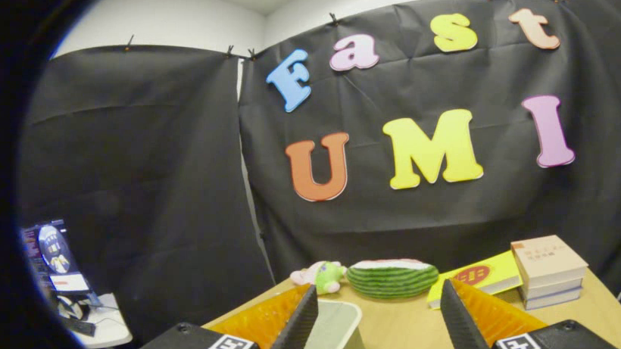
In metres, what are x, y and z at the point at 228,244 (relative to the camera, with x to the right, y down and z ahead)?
(-0.452, 0.401, 1.180)

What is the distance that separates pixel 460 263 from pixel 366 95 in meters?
0.847

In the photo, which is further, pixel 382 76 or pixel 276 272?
pixel 276 272

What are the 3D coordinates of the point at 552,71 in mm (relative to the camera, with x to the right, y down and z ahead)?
(829, -480, 470)

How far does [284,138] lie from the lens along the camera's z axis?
117.3 centimetres

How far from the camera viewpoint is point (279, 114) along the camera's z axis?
119.6cm

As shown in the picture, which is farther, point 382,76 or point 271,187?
point 271,187

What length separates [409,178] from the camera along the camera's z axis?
0.834 m

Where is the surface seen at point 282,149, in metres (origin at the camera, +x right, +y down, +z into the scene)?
(-0.139, -0.138, 1.186)

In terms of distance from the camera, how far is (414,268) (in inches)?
23.89

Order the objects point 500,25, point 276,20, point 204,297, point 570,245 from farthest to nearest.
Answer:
point 276,20, point 204,297, point 500,25, point 570,245

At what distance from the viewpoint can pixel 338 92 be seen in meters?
0.994

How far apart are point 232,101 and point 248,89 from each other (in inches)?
4.40

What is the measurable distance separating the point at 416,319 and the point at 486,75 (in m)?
0.969

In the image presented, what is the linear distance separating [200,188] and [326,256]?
0.713 meters

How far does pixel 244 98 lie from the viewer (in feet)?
4.212

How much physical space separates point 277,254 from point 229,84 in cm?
109.9

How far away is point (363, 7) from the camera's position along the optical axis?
1098 millimetres

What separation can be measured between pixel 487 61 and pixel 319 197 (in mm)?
942

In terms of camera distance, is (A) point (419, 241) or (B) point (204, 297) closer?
(A) point (419, 241)

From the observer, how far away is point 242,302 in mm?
1138

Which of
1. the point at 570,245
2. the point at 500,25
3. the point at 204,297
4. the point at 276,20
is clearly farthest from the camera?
the point at 276,20

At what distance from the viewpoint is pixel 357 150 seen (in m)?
0.949
